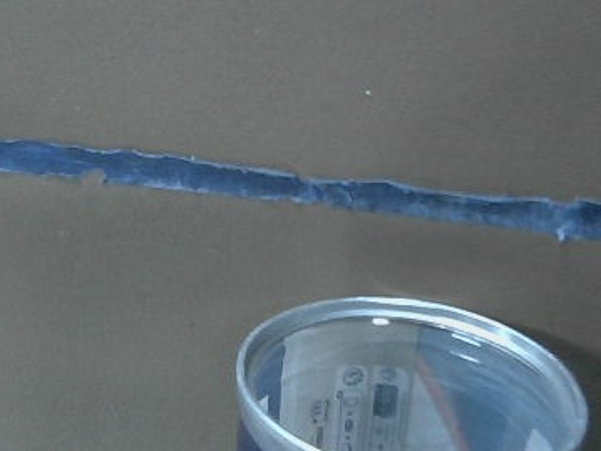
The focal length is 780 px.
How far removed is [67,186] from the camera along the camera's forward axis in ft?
0.717

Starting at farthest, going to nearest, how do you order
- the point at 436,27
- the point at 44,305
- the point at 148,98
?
the point at 44,305 → the point at 148,98 → the point at 436,27

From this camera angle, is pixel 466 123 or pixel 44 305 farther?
pixel 44 305

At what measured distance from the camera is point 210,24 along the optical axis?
19.6 centimetres

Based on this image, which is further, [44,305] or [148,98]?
[44,305]

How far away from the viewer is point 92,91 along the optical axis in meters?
0.208

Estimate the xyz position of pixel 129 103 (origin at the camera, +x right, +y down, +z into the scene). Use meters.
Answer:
(-0.045, -0.032, 0.207)

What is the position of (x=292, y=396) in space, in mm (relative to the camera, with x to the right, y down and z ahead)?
(-2, 44, 201)

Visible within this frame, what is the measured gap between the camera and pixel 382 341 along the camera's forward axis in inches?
7.97

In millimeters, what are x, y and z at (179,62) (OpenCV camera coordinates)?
(-31, -41, 200)

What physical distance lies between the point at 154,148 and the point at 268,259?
4.2 cm

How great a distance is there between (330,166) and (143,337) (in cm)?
7.6

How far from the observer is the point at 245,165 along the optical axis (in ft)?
0.671

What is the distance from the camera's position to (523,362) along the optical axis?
18.7 centimetres

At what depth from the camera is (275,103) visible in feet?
0.649

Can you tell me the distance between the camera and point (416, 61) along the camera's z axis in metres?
0.186

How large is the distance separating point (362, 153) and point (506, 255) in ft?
0.147

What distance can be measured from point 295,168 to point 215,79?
1.19 inches

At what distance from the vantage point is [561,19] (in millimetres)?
176

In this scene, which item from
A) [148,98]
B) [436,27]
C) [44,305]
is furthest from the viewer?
[44,305]

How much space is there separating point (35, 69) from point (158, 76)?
34 millimetres

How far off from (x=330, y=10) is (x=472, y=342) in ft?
0.295

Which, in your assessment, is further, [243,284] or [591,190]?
[243,284]
